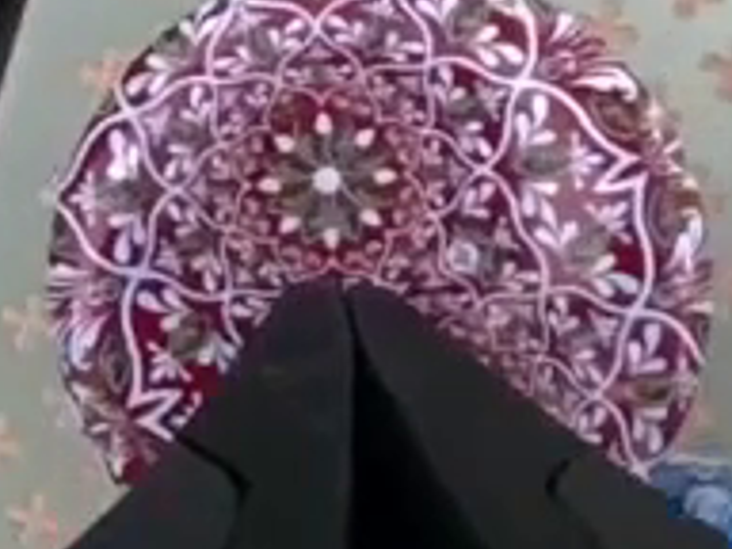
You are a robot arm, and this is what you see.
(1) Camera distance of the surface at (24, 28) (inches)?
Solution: 5.8in.
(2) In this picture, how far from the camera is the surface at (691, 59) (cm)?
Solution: 14.8cm or so.
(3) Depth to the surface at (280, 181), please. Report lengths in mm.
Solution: Approximately 118mm.
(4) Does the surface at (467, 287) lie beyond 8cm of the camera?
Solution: yes
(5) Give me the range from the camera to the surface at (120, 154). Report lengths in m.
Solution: About 0.120m from the camera.
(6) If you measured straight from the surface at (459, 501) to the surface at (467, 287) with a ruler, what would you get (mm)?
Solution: It comes to 48mm.
